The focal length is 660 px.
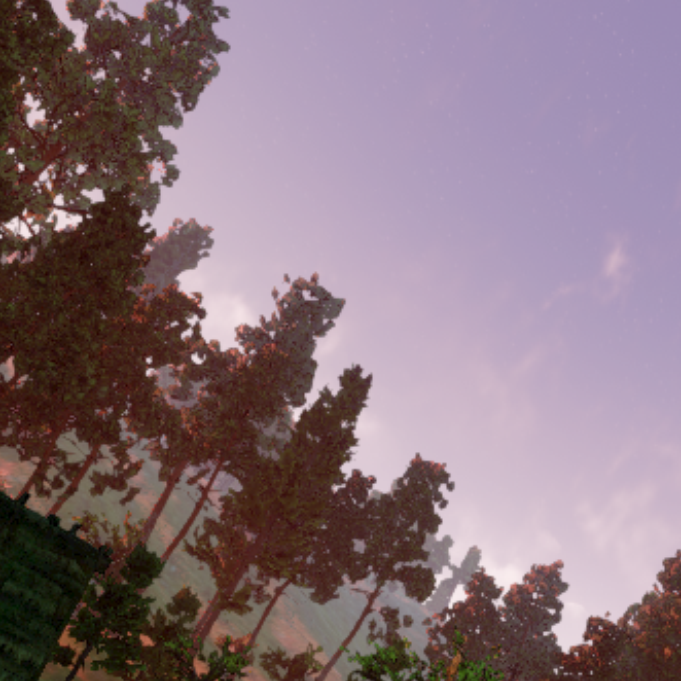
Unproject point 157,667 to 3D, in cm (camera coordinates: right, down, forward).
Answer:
(-1105, 1998, 3829)

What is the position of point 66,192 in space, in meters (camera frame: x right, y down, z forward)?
(-26.88, -13.80, 71.65)

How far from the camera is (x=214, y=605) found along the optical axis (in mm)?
54096

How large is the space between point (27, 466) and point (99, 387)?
121ft

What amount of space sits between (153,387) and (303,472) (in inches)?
585

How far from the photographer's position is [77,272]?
162 ft

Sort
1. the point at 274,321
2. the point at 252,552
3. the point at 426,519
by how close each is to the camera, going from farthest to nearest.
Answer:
the point at 274,321, the point at 426,519, the point at 252,552

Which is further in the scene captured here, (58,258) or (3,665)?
(58,258)

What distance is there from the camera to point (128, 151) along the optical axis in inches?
2428

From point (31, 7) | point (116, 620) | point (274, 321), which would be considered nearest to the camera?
point (116, 620)

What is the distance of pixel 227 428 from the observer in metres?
59.7

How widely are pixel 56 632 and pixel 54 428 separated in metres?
33.6

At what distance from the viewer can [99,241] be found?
5084cm

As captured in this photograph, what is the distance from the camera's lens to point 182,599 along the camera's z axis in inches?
1659

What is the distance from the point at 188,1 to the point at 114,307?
4048 centimetres

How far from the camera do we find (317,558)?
198 ft

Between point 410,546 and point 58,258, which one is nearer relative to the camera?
point 58,258

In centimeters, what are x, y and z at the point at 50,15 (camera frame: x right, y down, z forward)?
(-1978, -2176, 5201)

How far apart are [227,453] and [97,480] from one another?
1039 centimetres

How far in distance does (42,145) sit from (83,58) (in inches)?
369

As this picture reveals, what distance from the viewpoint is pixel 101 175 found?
214 ft

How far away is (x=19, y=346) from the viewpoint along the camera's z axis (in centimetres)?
4585

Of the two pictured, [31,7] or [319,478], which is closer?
[31,7]
